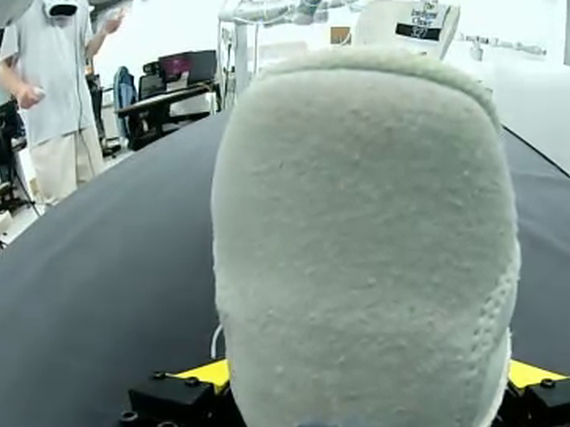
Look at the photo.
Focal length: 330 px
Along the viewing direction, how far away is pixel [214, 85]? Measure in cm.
It's about 216.4cm away.

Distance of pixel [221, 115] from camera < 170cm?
yes

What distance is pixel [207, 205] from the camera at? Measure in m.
I'd say 0.304m.

